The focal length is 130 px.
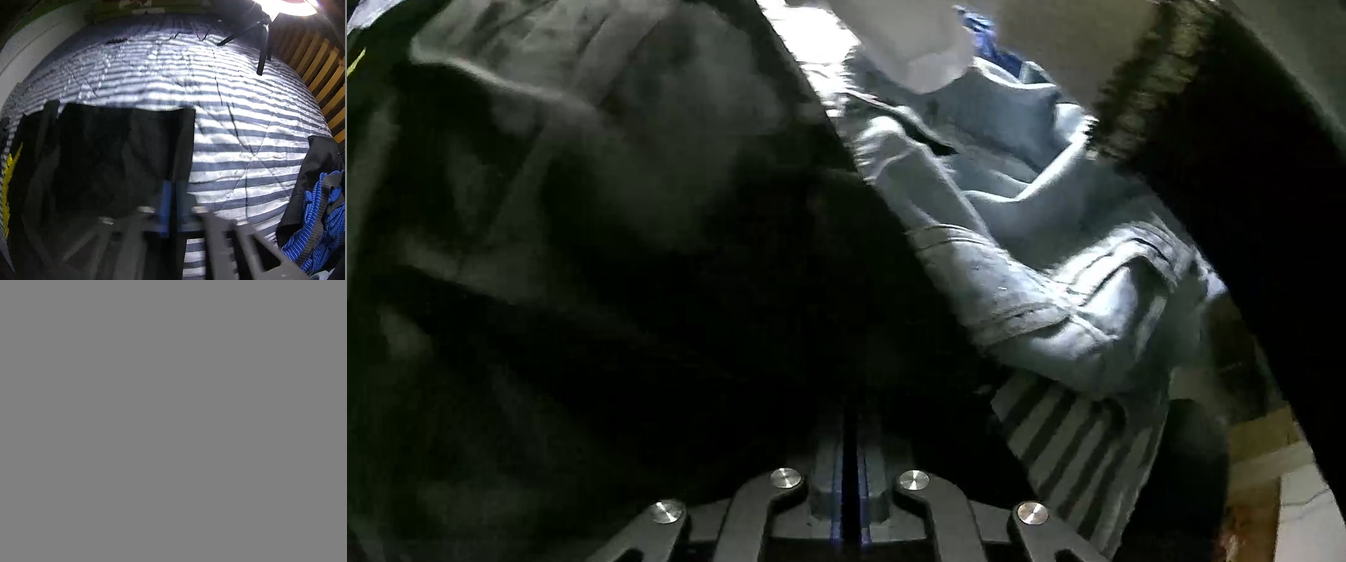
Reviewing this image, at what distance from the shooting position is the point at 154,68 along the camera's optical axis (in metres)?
0.20

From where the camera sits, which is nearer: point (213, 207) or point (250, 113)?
point (213, 207)

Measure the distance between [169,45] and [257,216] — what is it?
1.189 ft

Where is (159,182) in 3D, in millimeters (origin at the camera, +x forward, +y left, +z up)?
(132, 12, -34)

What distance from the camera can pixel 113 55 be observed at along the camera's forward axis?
0.768 feet

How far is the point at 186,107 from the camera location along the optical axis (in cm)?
16.9

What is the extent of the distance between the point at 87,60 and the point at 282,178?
465 millimetres

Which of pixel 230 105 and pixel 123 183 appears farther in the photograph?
pixel 230 105

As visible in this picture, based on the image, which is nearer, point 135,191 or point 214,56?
point 135,191

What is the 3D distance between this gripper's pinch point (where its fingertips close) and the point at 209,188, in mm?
39

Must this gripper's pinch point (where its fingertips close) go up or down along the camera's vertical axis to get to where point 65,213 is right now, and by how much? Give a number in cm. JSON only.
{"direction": "down", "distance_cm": 4.2}

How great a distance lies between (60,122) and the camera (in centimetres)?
15.4

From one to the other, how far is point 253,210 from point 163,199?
0.11 meters

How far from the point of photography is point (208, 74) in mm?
201

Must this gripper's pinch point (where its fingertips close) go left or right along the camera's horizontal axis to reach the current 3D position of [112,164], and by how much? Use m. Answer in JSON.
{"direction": "left", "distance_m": 0.066}

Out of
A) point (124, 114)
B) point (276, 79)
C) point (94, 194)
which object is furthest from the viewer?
point (276, 79)

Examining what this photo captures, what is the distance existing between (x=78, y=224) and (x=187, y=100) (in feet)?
0.69

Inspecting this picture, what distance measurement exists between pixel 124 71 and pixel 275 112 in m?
0.28

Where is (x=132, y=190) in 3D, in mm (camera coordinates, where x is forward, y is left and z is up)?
(127, 40, -42)

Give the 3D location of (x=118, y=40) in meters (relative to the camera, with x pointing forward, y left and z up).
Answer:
(0.279, 0.161, 0.330)

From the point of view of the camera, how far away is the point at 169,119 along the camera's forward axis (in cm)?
16.0

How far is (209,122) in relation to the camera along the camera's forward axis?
0.16m

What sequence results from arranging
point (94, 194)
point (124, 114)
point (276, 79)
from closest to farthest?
1. point (94, 194)
2. point (124, 114)
3. point (276, 79)

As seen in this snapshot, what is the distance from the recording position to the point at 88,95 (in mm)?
181

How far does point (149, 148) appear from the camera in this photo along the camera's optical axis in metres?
0.14

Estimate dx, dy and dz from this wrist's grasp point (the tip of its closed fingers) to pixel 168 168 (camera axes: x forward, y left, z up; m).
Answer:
(0.008, 0.005, 0.017)

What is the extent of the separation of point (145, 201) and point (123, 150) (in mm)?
61
